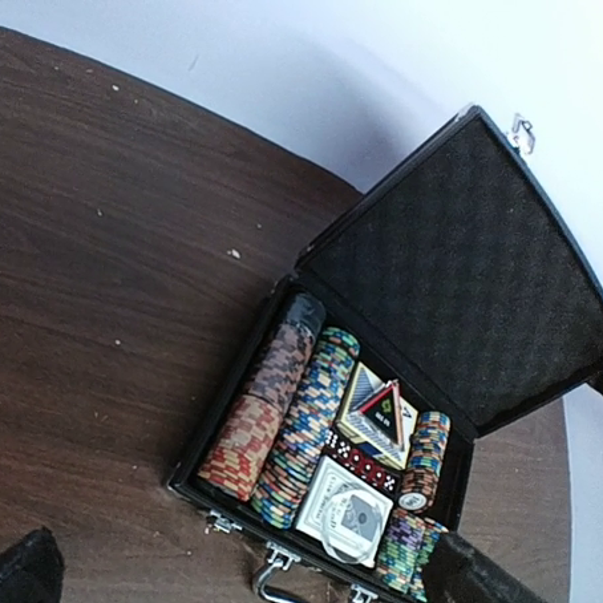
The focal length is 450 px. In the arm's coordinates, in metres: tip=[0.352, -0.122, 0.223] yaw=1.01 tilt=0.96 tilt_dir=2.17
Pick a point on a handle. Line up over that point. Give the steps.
Handle: pixel (278, 561)
Spot straight below the gripper: (79, 528)
Error right in the image: about 0.139 m
Error up in the image: about -0.019 m
Image right, in the arm's axes = (cos(yaw), sin(yaw)) = (cos(1.01), sin(1.01)) = (0.532, 0.847)
Image up, in the arm's axes = (-sin(yaw), cos(yaw)) = (-0.847, 0.532)
Move = error right * image right + error up * image up = 0.139 * (0.532, 0.847) + (-0.019) * (-0.847, 0.532) = (0.090, 0.108) m
Goal = tip + move = (0.352, -0.122) + (0.090, 0.108) = (0.442, -0.014) m
Distance to move = sqrt(0.090^2 + 0.108^2) = 0.141 m
Lined up before moving (within 0.02 m)? 0.141 >= 0.02, so no
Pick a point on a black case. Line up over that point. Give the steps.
Black case: pixel (461, 282)
Spot straight below the gripper: (79, 528)
Error right in the image: about 0.273 m
Error up in the image: about 0.202 m
Image right, in the arm's axes = (cos(yaw), sin(yaw)) = (cos(1.01), sin(1.01)) = (0.532, 0.847)
Image up, in the arm's axes = (-sin(yaw), cos(yaw)) = (-0.847, 0.532)
Move = error right * image right + error up * image up = 0.273 * (0.532, 0.847) + 0.202 * (-0.847, 0.532) = (-0.026, 0.339) m
Goal = tip + move = (0.352, -0.122) + (-0.026, 0.339) = (0.326, 0.217) m
Distance to move = sqrt((-0.026)^2 + 0.339^2) = 0.340 m
Lined up before moving (within 0.02 m)? 0.340 >= 0.02, so no
